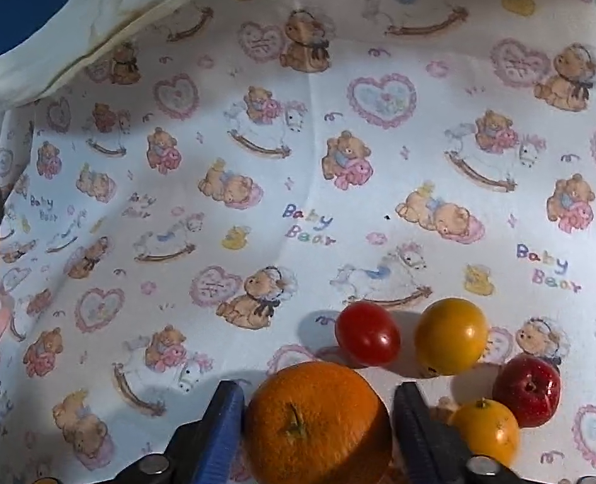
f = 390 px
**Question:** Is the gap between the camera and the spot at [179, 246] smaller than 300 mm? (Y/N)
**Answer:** Y

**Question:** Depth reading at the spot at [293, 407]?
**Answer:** 97 mm

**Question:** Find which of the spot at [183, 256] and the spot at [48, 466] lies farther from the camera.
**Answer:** the spot at [183, 256]

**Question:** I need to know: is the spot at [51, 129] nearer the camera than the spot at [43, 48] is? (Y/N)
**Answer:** N

